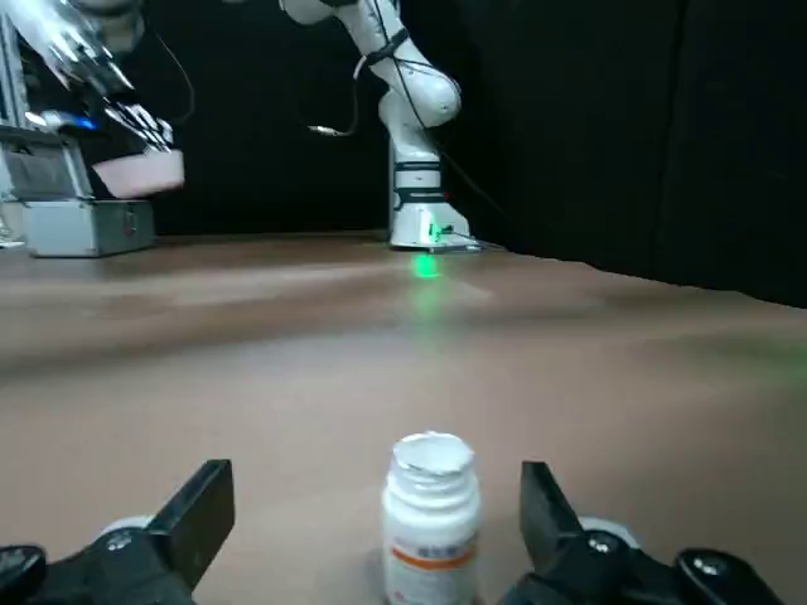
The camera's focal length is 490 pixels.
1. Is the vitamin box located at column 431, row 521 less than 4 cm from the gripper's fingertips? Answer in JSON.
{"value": true}
